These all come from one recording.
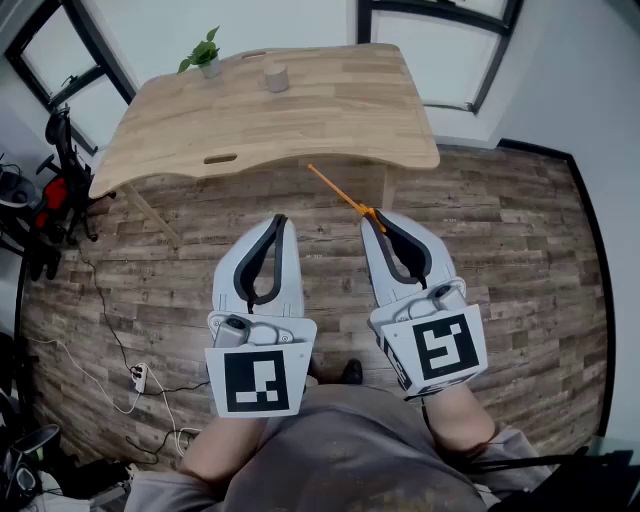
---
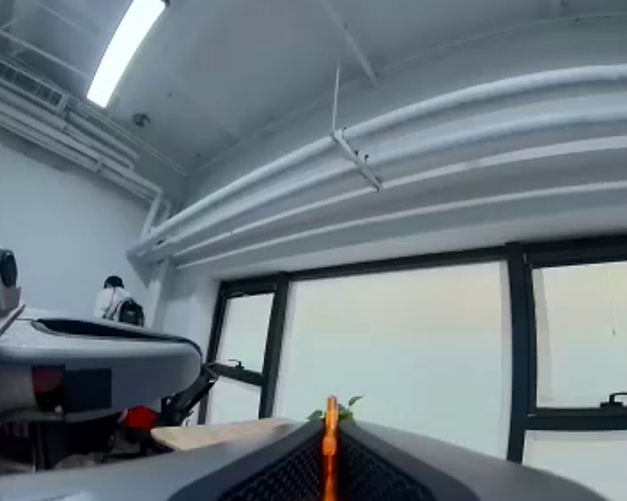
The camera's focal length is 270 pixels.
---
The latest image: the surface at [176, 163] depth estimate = 10.3 feet
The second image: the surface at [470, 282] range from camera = 4.3 feet
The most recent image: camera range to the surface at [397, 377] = 4.4 feet
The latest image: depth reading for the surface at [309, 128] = 6.7 feet
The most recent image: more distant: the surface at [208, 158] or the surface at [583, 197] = the surface at [208, 158]
